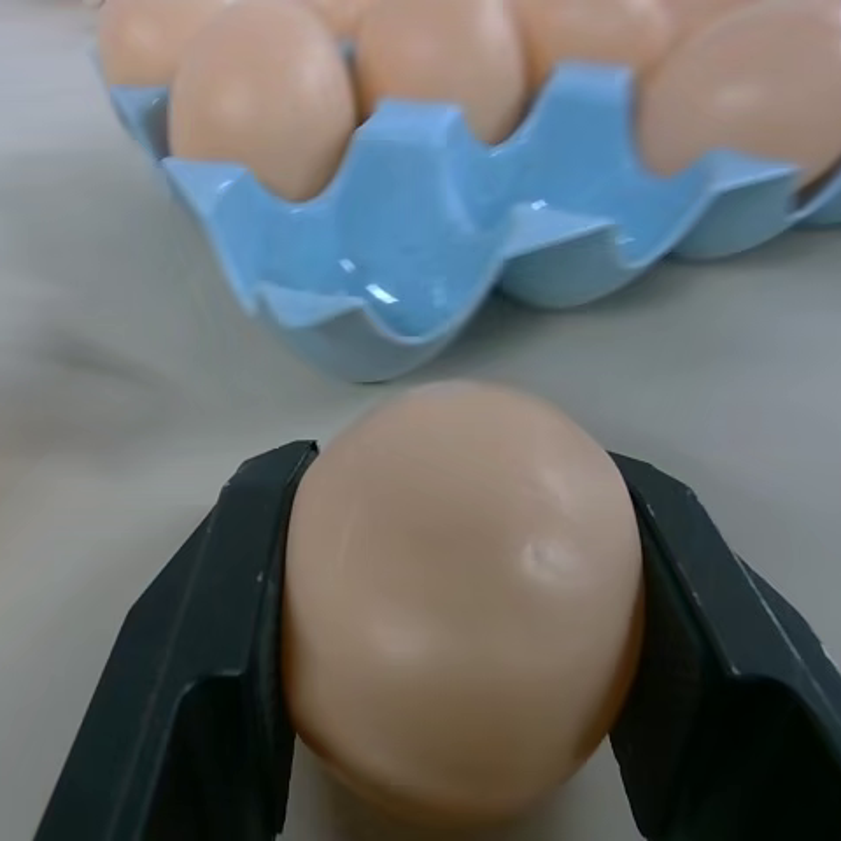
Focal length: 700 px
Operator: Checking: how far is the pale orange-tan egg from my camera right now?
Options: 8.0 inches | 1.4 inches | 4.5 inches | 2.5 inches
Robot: 2.5 inches
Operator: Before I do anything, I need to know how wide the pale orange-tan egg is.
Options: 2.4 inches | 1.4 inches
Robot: 1.4 inches
